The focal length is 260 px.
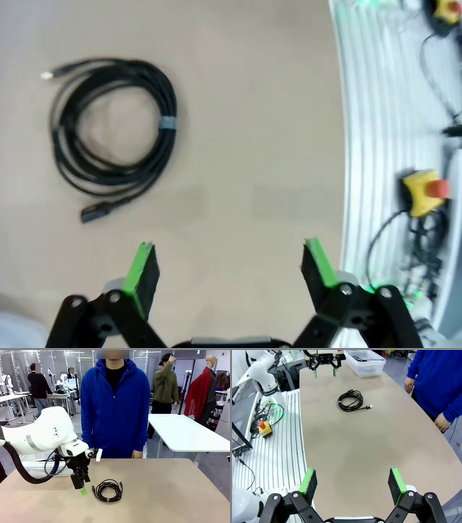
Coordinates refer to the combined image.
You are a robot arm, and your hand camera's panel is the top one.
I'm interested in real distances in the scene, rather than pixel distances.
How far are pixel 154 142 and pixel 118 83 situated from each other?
0.247 ft

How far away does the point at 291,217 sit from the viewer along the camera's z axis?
0.282m

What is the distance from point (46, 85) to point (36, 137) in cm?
5.8

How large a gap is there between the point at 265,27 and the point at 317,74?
8.0cm

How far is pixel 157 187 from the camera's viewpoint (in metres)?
0.256

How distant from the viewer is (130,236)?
0.840 feet

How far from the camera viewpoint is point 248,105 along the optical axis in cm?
26.3

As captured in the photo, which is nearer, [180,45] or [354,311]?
[354,311]

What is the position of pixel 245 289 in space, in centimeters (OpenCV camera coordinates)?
(1.7, 12.4, 28.1)

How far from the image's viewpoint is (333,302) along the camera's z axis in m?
0.088

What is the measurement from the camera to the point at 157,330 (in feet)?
0.887

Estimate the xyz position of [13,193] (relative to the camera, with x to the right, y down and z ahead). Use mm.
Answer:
(-251, 16, 229)

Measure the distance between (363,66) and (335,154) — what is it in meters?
0.285

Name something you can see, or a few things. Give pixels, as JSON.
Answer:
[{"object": "cable", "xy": [167, 109]}]

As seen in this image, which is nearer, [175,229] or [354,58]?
[175,229]

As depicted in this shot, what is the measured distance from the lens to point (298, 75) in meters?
0.269

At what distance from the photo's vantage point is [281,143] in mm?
272

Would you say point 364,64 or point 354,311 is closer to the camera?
point 354,311
